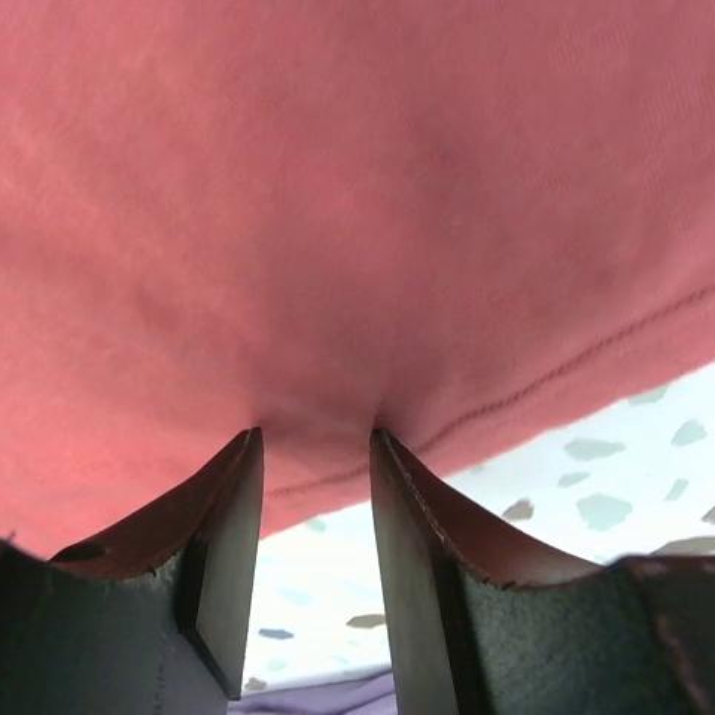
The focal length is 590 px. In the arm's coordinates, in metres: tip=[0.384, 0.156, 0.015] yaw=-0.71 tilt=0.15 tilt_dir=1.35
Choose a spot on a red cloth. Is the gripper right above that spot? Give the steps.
Red cloth: pixel (137, 231)
Spot straight below the gripper: (316, 421)
Gap right in the picture ≈ -0.036 m
Gap up in the picture ≈ 0.055 m
Picture right, in the arm's axes = (cos(yaw), sin(yaw)) = (cos(-0.71), sin(-0.71)) = (0.758, -0.652)
Picture up, in the arm's axes = (-sin(yaw), cos(yaw)) = (0.652, 0.758)
Move = gap right × picture right + gap up × picture up = -0.036 × (0.758, -0.652) + 0.055 × (0.652, 0.758) = (0.009, 0.065) m
Goal = tip + move = (0.384, 0.156) + (0.009, 0.065) = (0.393, 0.221) m
Distance to move = √(0.009² + 0.065²) = 0.066 m
Lined up (within 0.02 m)? 0.066 ≥ 0.02, so no
